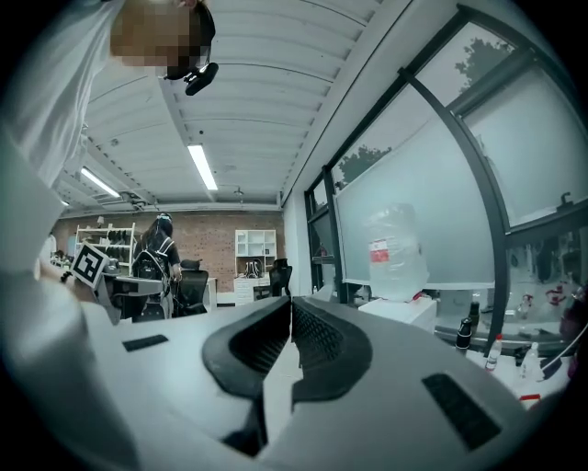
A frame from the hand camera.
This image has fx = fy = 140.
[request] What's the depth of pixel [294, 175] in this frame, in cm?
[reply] 261.2
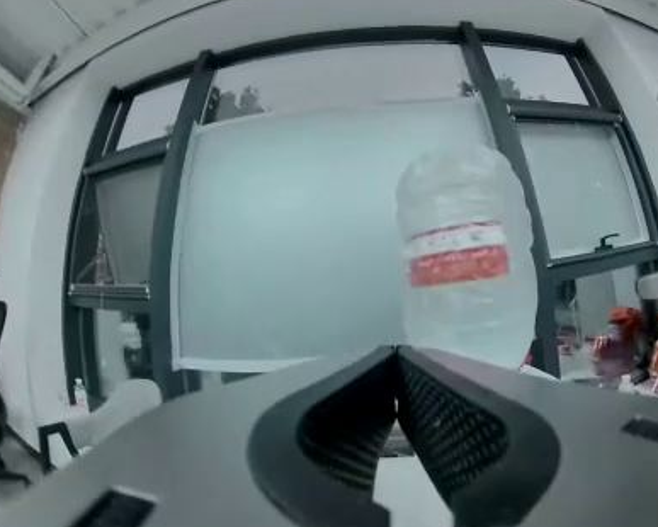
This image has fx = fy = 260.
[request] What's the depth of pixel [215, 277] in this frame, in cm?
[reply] 120.0
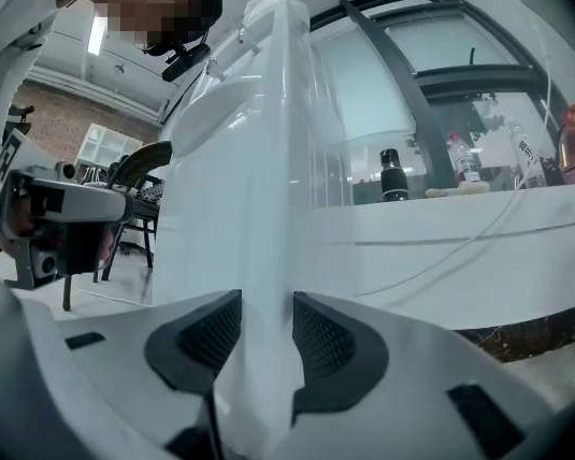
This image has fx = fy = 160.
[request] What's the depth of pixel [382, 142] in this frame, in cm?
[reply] 66.3
